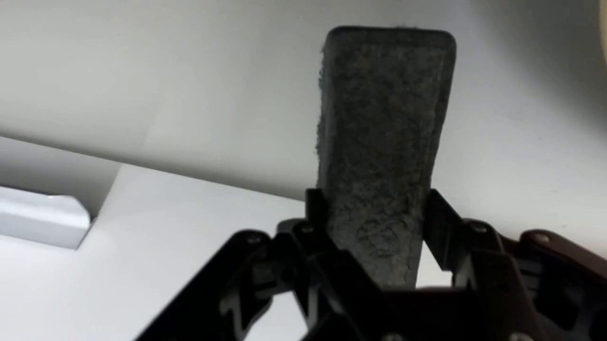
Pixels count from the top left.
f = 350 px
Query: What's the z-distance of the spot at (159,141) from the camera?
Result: around 42.1 cm
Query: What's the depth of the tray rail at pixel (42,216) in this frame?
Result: around 35.5 cm
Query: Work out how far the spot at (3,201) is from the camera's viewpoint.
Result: around 35.6 cm
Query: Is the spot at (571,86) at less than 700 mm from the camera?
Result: yes
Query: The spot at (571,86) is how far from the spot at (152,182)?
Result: around 41.5 cm
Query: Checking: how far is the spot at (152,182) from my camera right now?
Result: around 39.8 cm
